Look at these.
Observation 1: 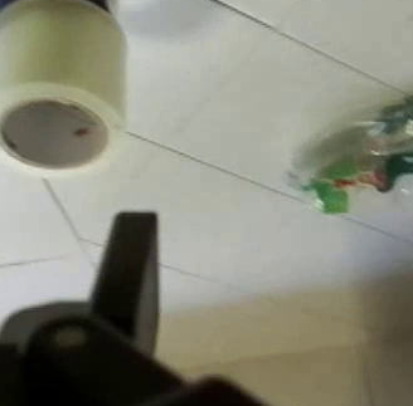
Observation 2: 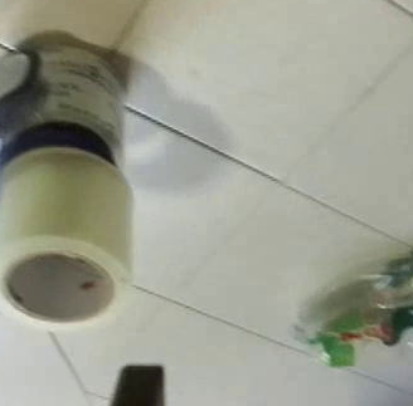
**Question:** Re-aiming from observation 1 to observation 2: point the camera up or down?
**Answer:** Up

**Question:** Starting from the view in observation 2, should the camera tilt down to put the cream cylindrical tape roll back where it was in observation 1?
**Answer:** Yes

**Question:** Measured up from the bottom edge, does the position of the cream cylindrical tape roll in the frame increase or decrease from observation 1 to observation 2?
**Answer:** Decrease

